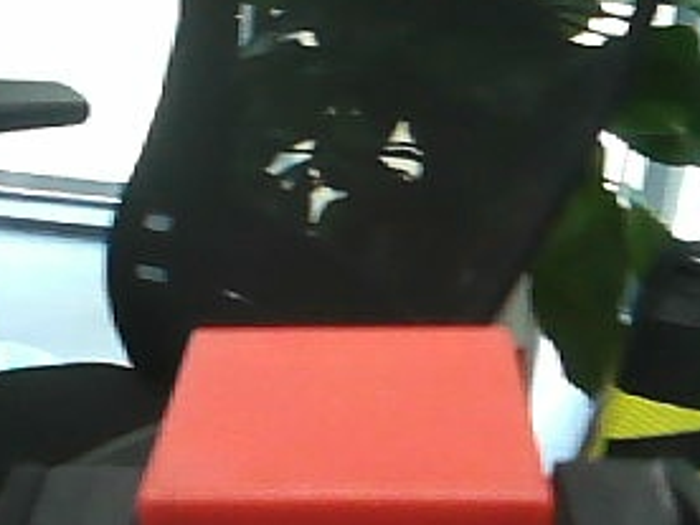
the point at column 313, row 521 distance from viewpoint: 9.3 centimeters
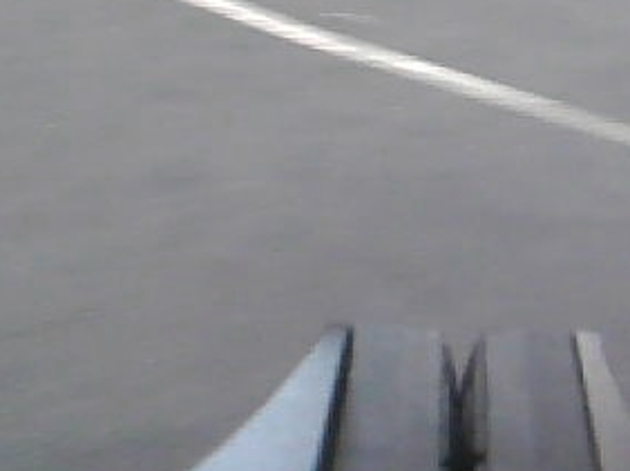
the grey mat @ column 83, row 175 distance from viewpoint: 54.4 centimeters
